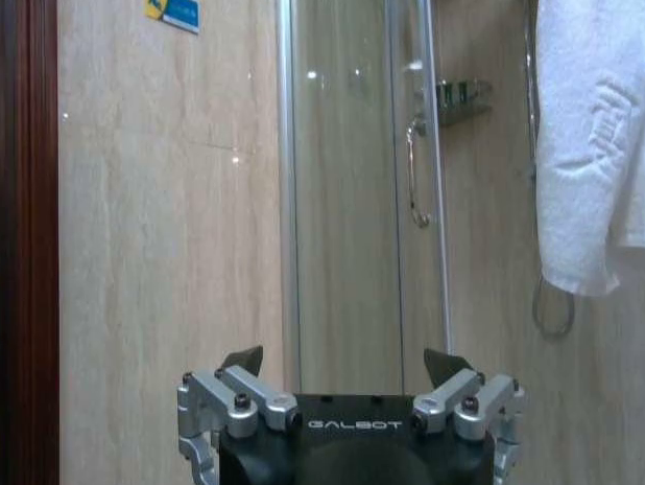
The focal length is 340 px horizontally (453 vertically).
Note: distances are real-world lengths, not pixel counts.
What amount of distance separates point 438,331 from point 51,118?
80.2 cm

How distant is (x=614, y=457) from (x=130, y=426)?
4.445 ft

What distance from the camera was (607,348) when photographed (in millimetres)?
1048

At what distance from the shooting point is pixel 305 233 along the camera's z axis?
0.946 meters

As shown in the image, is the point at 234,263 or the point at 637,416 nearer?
the point at 234,263

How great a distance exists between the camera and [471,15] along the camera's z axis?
4.637 feet

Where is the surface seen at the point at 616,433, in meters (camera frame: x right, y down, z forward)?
(0.904, 0.440, 1.025)

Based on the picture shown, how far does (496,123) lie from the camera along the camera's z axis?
52.33 inches

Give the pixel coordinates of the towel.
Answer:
[595, 126]

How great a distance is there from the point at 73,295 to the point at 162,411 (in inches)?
10.19

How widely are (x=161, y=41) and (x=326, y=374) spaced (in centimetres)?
72.2

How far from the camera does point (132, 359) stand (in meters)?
0.727

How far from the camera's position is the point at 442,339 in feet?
2.098

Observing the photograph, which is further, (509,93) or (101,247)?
(509,93)

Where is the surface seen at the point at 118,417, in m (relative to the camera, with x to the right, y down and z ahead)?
(-0.426, 0.274, 0.707)

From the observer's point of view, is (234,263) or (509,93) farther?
(509,93)

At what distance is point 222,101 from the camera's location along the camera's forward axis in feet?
2.901

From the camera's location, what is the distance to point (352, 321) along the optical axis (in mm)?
785
